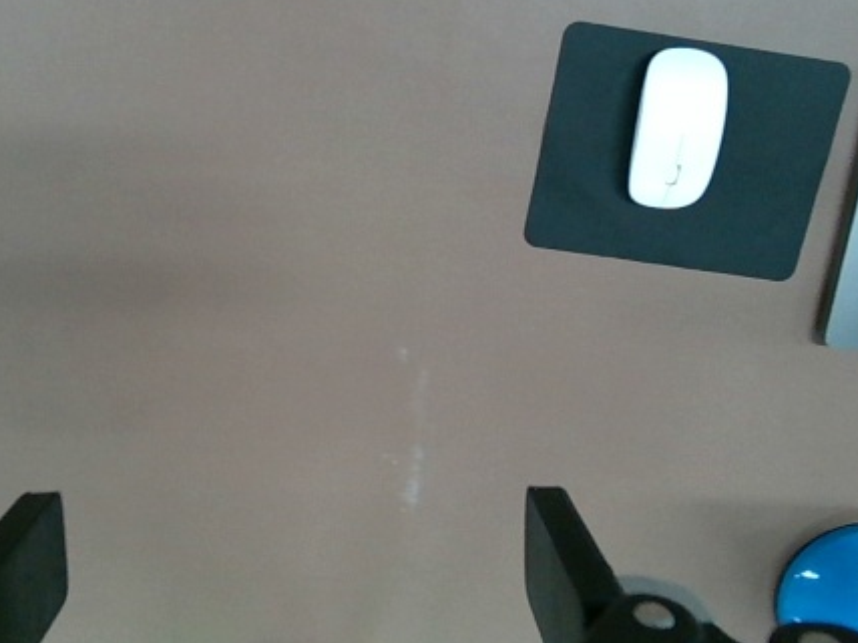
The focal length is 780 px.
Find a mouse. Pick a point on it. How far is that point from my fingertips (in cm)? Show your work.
Where the fingertips would meet: at (299, 504), depth ≈ 16.4 cm
Mouse: at (688, 85), depth ≈ 52.5 cm
Ahead = object depth - fingertip depth = 52.5 - 16.4 = 36.1 cm
Right of the fingertips ≈ 24.1 cm
Down from the fingertips ≈ -14.6 cm
Total distance = √(ahead² + right² + down²) = √(36.1² + 24.1² + (-14.6)²) = 45.8 cm
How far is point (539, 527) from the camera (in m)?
0.137
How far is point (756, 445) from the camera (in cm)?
61.4
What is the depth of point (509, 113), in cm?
55.3
